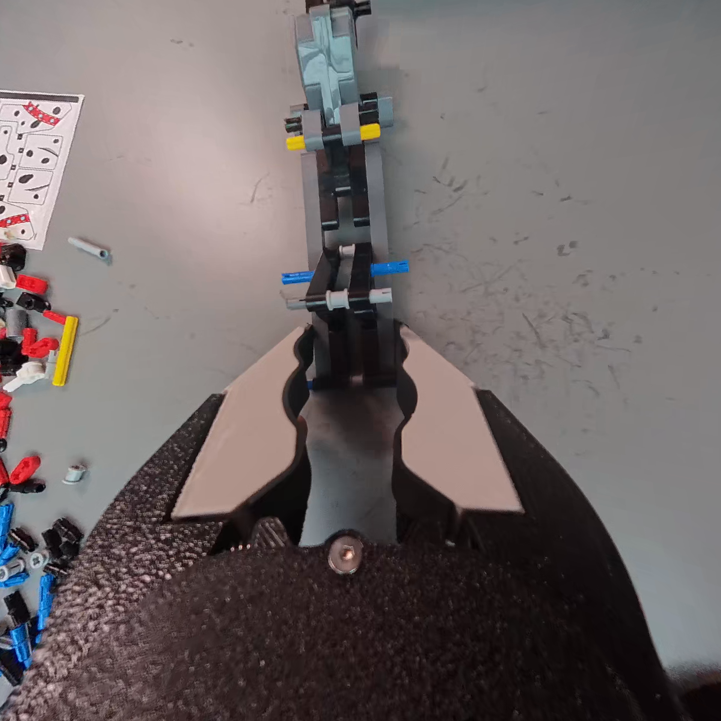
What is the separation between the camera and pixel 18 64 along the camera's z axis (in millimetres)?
205

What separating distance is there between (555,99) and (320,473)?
23.2cm

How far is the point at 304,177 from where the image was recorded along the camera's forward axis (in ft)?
0.50

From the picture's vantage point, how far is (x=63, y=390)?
171 millimetres

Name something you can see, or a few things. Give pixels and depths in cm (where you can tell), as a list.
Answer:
- table (546, 195): 15.6 cm
- chassis (345, 218)

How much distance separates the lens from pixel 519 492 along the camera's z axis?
66mm

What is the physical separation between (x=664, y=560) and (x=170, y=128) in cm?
34.2

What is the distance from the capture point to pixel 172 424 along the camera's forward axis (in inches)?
6.38

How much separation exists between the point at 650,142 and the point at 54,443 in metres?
0.35

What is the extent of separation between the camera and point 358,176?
0.485 ft

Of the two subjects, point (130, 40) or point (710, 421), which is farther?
point (130, 40)

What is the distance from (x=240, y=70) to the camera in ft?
0.61

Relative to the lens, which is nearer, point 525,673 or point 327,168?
point 525,673

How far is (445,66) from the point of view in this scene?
172mm

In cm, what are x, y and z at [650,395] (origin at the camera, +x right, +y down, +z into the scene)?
(13.3, 1.6, 13.9)

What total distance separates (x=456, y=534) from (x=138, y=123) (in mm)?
274

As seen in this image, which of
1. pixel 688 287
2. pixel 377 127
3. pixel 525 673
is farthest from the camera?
pixel 688 287

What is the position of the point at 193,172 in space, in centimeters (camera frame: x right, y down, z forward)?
(-10.0, -11.2, 18.1)
